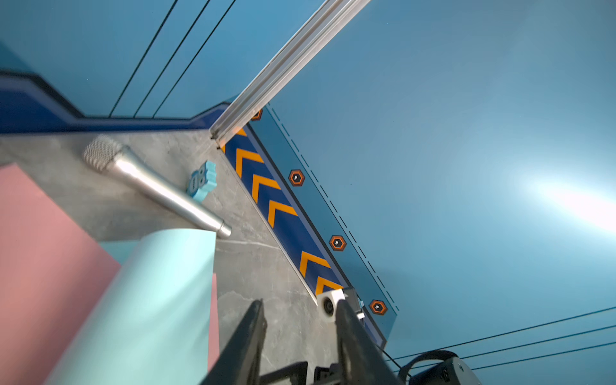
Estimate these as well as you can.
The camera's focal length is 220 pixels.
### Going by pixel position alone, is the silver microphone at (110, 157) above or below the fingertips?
Above.

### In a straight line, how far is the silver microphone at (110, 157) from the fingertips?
13.0 inches.

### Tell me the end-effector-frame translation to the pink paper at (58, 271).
Left 10.1 inches, down 3.5 inches, forward 4.1 inches.

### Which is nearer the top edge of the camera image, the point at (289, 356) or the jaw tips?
The jaw tips.

